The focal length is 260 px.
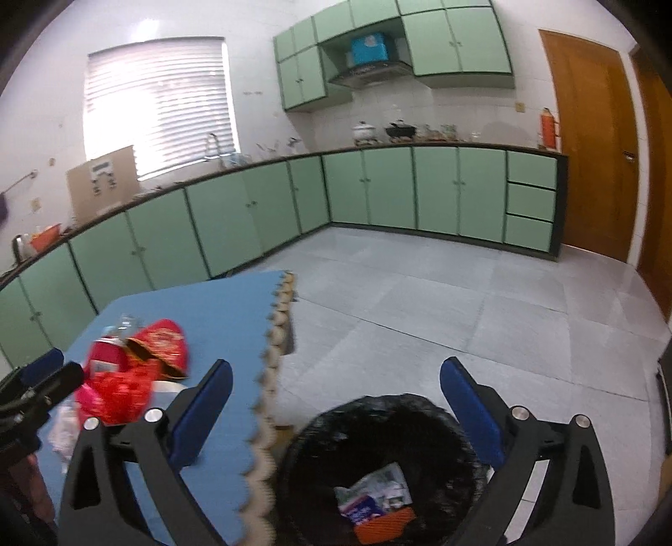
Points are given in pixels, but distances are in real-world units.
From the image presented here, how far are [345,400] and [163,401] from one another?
0.692 meters

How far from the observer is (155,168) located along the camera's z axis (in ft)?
5.096

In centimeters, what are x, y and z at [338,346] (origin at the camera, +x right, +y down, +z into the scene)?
(0.7, 24.7, 104.8)

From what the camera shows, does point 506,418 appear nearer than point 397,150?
Yes

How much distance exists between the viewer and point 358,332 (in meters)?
1.109

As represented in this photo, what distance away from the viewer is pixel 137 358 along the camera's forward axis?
0.809ft

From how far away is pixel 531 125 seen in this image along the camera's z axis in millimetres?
1363

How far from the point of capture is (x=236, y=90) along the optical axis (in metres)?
1.867

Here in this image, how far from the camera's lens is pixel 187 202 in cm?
144.0

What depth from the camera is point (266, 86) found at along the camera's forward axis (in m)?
2.089

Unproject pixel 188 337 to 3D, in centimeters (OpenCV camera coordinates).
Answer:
(-23.6, 8.0, 35.6)

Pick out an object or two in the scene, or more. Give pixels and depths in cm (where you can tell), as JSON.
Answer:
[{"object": "black-lined trash bin", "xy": [378, 471], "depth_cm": 49.4}, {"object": "orange wrapper", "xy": [384, 523]}]

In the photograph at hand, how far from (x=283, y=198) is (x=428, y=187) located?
1.179m

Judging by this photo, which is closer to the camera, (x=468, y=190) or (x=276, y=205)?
(x=468, y=190)

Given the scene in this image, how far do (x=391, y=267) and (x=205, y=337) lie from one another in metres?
1.388

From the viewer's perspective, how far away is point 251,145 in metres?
2.194

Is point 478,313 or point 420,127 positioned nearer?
point 478,313

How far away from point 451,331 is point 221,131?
2.448m
